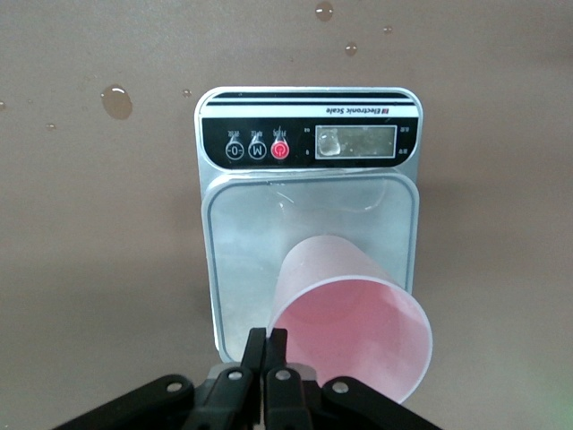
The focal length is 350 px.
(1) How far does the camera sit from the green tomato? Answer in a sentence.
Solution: I can't answer that: there isn't a green tomato in the photo.
(2) Depth to the pink cup, please. Tell me briefly.
Solution: Depth: 219 millimetres.
(3) distance camera point (158, 339)
Tell me briefly.
Solution: Approximately 286 millimetres.
(4) Give the pixel coordinates of a scale.
Solution: (242, 242)
